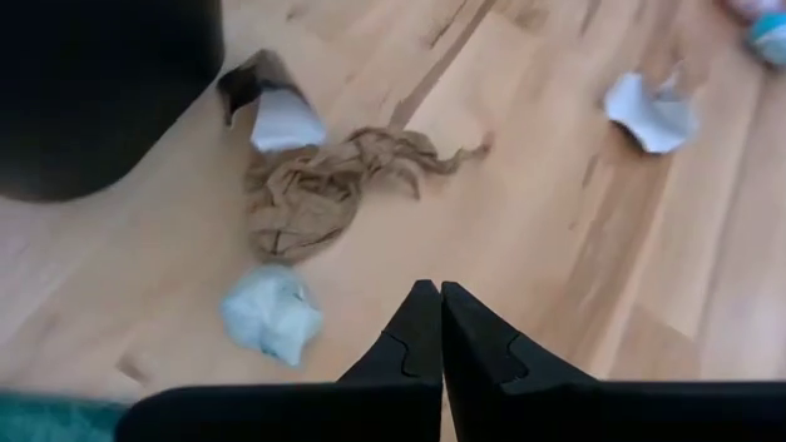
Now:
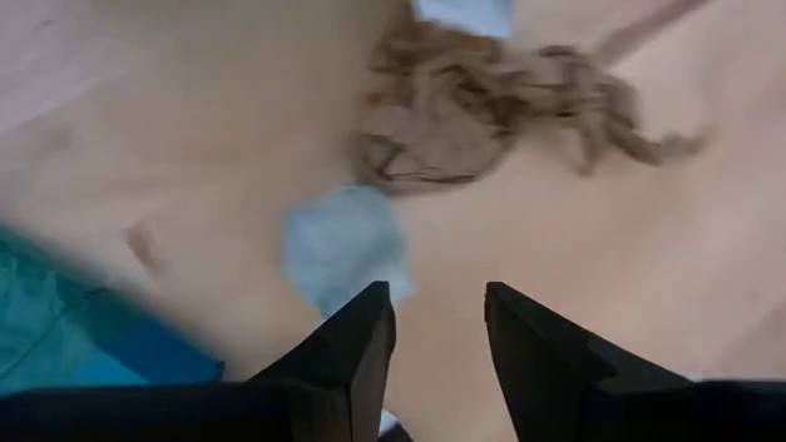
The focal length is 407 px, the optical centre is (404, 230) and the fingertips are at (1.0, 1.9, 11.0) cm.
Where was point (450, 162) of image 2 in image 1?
[316, 227]
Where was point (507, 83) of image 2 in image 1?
[325, 167]
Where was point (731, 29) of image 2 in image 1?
[473, 72]
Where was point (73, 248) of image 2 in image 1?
[83, 388]
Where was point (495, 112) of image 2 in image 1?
[337, 184]
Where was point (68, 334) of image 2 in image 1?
[100, 438]
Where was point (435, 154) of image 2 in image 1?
[304, 226]
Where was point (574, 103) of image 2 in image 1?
[372, 162]
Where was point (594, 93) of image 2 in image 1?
[398, 146]
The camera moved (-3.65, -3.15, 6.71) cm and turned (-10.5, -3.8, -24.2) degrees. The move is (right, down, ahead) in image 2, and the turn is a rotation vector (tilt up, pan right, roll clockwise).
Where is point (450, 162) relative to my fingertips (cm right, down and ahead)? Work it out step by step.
In image 1: (316, 227)
Lens distortion: small
Without the rotation = (316, 227) rotated by (10.5, 3.8, 24.2) degrees = (366, 123)
Parallax in x = 366 - 450 = -84 px
Pixels from centre = 366 - 404 = -38 px
Depth = (focal length * move right - pixels from centre * move ahead) / parallax = (407 * (-3.65) - (-38) * 6.71) / (-84) = (-1485.55 - (-254.98)) / (-84) = -1230.57 / (-84) = 14.6 cm
Right of the camera = (x - centre x) * depth / focal length = (450 - 404) * 14.6 / 407 = 1.7 cm
Down from the camera = (y - centre y) * depth / focal length = (162 - 230) * 14.6 / 407 = -2.4 cm
From the fingertips = (right, down, depth) - fingertips = (1.7, -2.4, 14.6) - (1.0, 1.9, 11.0) = (0.7, -4.3, 3.6) cm
Between the fingers? no
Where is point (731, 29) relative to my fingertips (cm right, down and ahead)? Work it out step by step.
In image 1: (473, 72)
Lens distortion: small
Without the rotation = (473, 72) rotated by (10.5, 3.8, 24.2) degrees = (590, 31)
Parallax in x = 590 - 731 = -141 px
Pixels from centre = 590 - 404 = 186 px
Depth = (focal length * move right - pixels from centre * move ahead) / parallax = (407 * (-3.65) - 186 * 6.71) / (-141) = (-1485.55 - 1248.06) / (-141) = -2733.61 / (-141) = 19.4 cm
Right of the camera ≈ 15.8 cm
Down from the camera ≈ -9.7 cm
From the fingertips = (right, down, depth) - fingertips = (15.8, -9.7, 19.4) - (1.0, 1.9, 11.0) = (14.8, -11.6, 8.4) cm
Between the fingers? no
